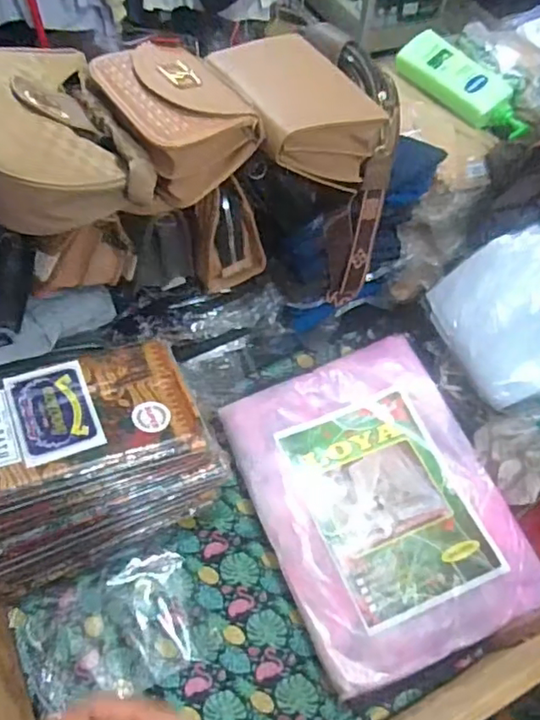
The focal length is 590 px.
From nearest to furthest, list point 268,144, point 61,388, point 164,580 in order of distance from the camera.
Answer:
1. point 268,144
2. point 61,388
3. point 164,580

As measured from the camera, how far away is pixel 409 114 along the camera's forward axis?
2.955ft

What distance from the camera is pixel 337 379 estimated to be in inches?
35.83

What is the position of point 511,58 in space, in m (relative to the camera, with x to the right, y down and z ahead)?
(0.369, -0.462, 0.931)

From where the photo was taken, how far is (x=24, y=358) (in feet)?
2.410

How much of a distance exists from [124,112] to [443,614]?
0.706m

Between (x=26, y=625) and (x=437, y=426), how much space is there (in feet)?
2.066

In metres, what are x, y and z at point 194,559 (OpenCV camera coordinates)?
(-0.107, 0.283, 0.826)

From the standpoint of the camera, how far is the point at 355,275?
0.829m

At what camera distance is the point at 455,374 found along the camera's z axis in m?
0.901

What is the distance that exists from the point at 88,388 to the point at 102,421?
0.049 metres

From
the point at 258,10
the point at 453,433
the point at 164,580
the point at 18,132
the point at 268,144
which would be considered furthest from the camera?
the point at 258,10

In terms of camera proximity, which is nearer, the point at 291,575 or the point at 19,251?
the point at 19,251

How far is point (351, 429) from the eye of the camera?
882 mm

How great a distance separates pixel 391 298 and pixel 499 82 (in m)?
0.365

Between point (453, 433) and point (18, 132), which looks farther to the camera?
point (453, 433)

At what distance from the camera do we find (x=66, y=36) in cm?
202.6

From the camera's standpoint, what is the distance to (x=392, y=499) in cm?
82.9

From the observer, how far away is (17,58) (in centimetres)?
66.7

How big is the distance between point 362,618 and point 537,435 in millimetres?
322

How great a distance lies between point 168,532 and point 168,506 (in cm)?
8.6

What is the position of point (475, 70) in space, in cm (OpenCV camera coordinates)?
(31.3, -44.0, 92.3)

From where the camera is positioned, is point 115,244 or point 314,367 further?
point 314,367
